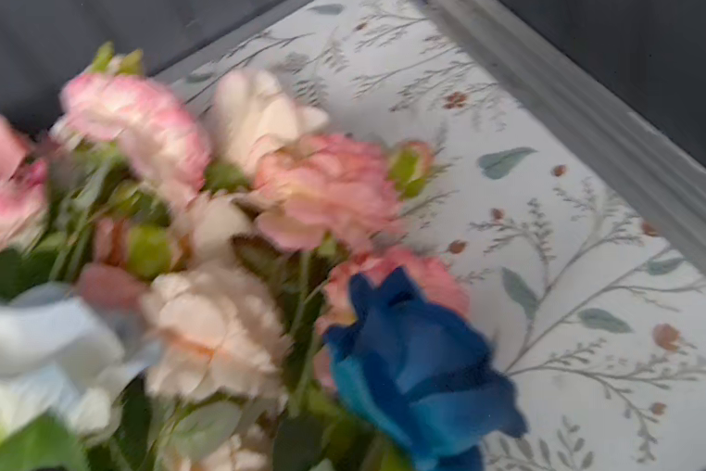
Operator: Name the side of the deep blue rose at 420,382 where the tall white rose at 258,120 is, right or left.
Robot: left
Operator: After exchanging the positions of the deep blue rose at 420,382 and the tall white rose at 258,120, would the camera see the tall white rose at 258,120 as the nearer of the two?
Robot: yes
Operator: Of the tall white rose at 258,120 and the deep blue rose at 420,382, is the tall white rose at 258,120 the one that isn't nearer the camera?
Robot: yes
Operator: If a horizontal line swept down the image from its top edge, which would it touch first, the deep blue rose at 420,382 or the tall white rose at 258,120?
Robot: the tall white rose
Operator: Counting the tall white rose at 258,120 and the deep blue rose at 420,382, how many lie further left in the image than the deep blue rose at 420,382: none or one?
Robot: one
